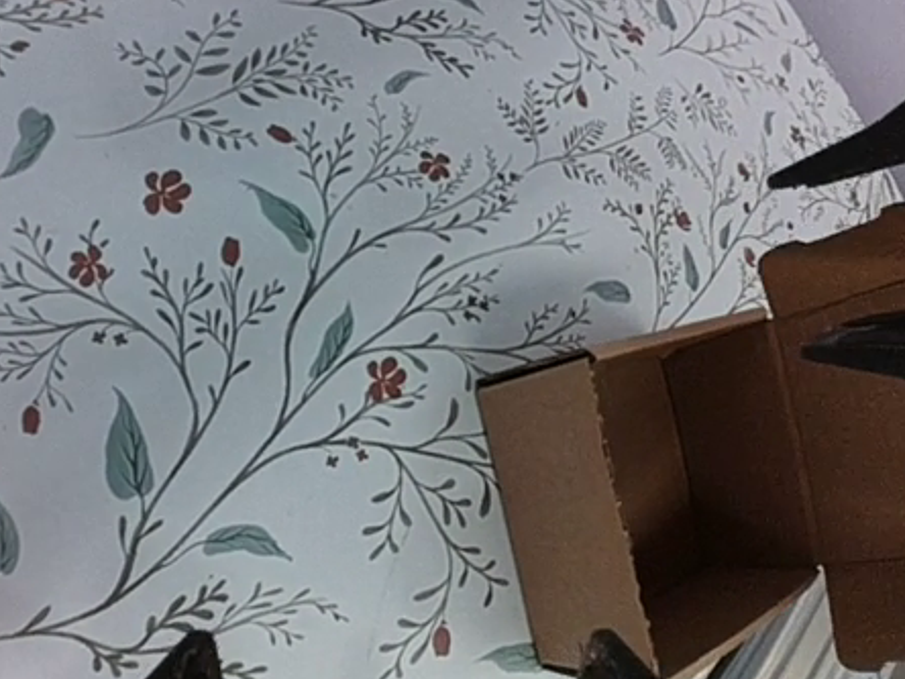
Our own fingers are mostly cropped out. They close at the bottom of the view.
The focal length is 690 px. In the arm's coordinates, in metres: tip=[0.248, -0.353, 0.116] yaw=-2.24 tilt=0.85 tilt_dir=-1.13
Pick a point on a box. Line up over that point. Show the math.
Box: pixel (683, 469)
Where the gripper would land: (226, 594)
Error right in the image ~ 0.195 m
Error up in the image ~ 0.042 m
Image right, in the arm's axes = (cos(yaw), sin(yaw)) = (cos(-2.24), sin(-2.24)) = (-0.620, -0.784)
Image up, in the arm's axes = (-sin(yaw), cos(yaw)) = (0.784, -0.620)
Move = error right * image right + error up * image up = 0.195 * (-0.620, -0.784) + 0.042 * (0.784, -0.620) = (-0.088, -0.179) m
New position = tip + move = (0.248, -0.353) + (-0.088, -0.179) = (0.160, -0.532) m
Length of the move = sqrt((-0.088)**2 + (-0.179)**2) = 0.199 m
Lined up to begin with (within 0.02 m)? 0.199 >= 0.02, so no
